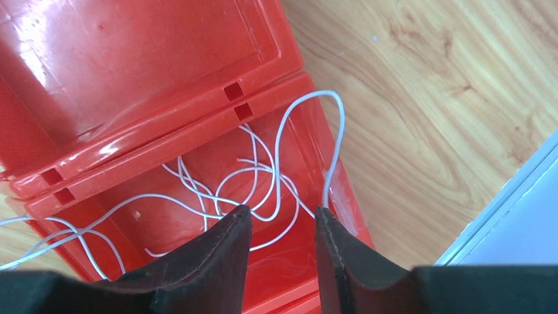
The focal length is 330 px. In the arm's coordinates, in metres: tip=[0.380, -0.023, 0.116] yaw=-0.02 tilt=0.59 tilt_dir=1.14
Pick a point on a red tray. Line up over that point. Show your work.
Red tray: pixel (103, 68)
Going straight down, the gripper lands at: (253, 156)
Error right in the image ≈ -0.087 m
Error up in the image ≈ 0.062 m
Image right, in the arm's axes = (cos(yaw), sin(yaw)) = (cos(-0.02), sin(-0.02)) = (1.000, -0.020)
Image up, in the arm's axes = (-sin(yaw), cos(yaw)) = (0.020, 1.000)
Move = error right × image right + error up × image up = -0.087 × (1.000, -0.020) + 0.062 × (0.020, 1.000) = (-0.086, 0.064) m
Target = tip + move = (0.380, -0.023) + (-0.086, 0.064) = (0.294, 0.041) m
Length of the move = √((-0.086)² + 0.064²) = 0.107 m
Lined up before the move (within 0.02 m)? 0.107 ≥ 0.02, so no
